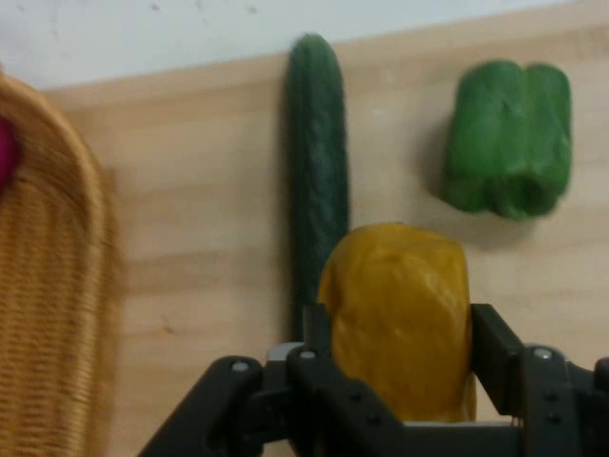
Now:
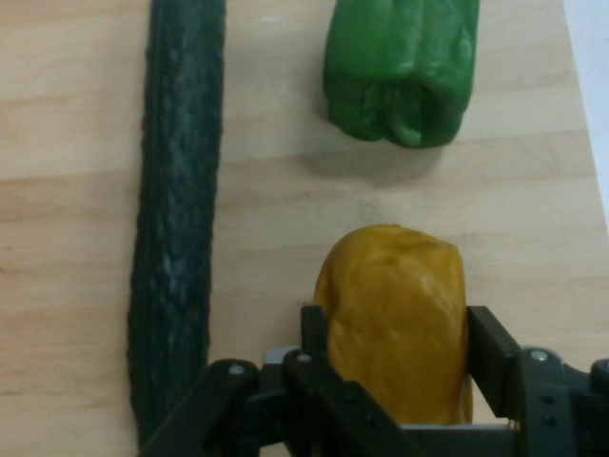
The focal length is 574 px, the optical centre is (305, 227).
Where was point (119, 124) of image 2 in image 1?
[258, 206]
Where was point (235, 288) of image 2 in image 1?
hidden
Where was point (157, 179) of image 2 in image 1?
[309, 259]
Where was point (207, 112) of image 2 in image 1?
[343, 201]
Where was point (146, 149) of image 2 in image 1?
[295, 233]
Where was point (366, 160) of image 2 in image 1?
[472, 229]
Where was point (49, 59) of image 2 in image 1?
[194, 152]
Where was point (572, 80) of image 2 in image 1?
out of view
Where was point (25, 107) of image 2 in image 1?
[177, 194]
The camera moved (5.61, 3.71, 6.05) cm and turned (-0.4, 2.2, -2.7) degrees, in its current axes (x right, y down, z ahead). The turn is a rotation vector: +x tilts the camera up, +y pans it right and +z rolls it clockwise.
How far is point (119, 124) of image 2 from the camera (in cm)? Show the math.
Same point in image 1: (258, 206)
Lens distortion: small
With the camera's turn undone = (258, 206) rotated by (0.4, -2.2, 2.7) degrees = (237, 199)
Disparity in x = 237 - 119 = 118 px
Pixels from centre = 237 - 305 = -68 px
Depth = (focal length · move right - pixels from centre · move ahead) / disparity = (574 · 5.61 - (-68) · 6.05) / 118 = (3220.14 - (-411.4)) / 118 = 3631.54 / 118 = 30.8 cm
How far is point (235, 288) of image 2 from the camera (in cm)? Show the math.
Same point in image 1: hidden, so can't triangulate
Estimated depth ≈ 28.1 cm
